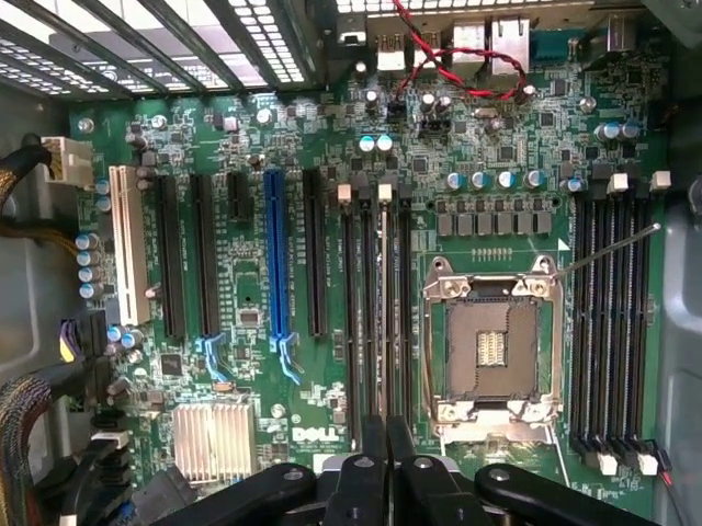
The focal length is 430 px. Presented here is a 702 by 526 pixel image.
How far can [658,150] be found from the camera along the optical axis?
224 mm

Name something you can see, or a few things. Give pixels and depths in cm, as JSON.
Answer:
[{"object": "ram", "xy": [384, 317], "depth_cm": 23.9}, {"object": "open CPU socket", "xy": [490, 345], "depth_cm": 23.9}]

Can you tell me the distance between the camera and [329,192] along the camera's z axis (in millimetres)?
236

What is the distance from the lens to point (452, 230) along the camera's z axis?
0.232 meters

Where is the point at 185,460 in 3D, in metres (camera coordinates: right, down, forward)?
(-0.095, 0.111, 0.247)

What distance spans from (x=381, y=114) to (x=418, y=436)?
0.181 m

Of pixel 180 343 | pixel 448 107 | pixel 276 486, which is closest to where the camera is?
pixel 276 486

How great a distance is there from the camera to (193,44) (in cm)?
17.2

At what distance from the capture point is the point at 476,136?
0.750ft

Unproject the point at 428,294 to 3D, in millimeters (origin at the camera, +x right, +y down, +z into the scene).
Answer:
(42, 14, 234)

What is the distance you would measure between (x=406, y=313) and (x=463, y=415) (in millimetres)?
66

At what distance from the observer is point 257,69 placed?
0.199m

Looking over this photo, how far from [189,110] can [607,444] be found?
29.4cm

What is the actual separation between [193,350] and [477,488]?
0.196 meters

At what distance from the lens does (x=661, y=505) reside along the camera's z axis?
23.7 centimetres

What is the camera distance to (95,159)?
0.240 m

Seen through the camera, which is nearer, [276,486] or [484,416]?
[276,486]

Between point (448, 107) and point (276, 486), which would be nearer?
point (276, 486)
